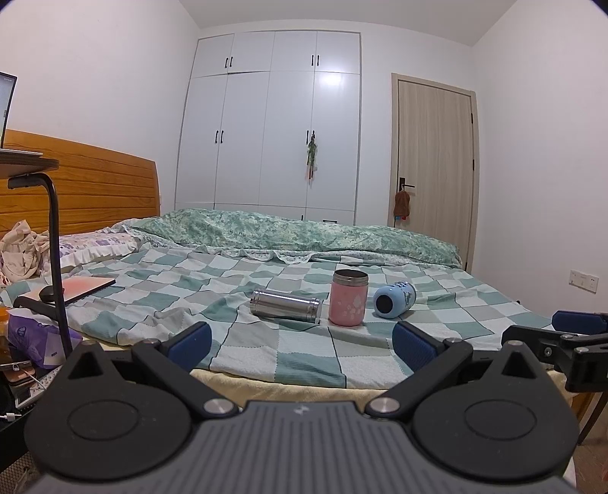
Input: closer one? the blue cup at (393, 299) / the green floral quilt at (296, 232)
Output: The blue cup.
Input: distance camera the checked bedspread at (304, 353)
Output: About 0.44 meters.
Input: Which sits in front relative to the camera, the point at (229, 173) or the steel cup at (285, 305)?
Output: The steel cup at (285, 305).
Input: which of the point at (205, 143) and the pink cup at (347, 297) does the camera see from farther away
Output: The point at (205, 143).
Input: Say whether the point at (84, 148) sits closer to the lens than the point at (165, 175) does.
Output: Yes.
